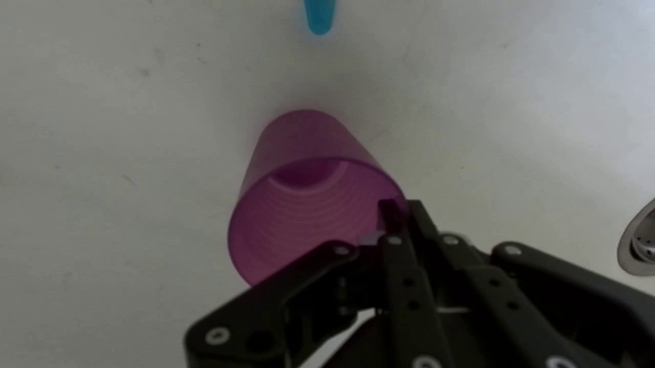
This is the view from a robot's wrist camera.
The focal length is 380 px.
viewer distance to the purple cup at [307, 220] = 213 millimetres
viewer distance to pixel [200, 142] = 211 millimetres
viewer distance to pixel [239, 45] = 189 millimetres
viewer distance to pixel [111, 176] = 213 millimetres
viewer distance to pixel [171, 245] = 243 millimetres
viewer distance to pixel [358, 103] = 215 millimetres
